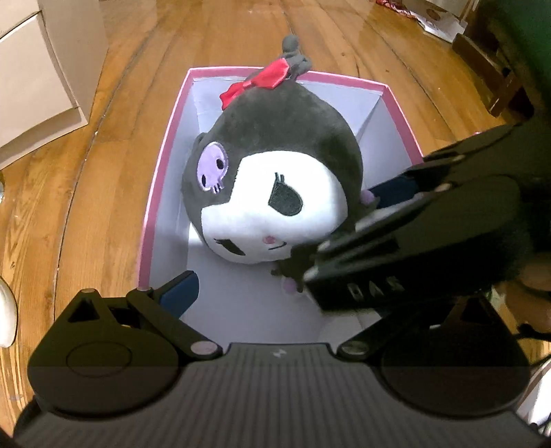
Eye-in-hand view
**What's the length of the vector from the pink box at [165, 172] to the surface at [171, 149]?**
0.022 meters

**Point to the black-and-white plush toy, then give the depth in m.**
[275, 165], 0.139 meters

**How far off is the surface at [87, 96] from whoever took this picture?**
0.296 meters

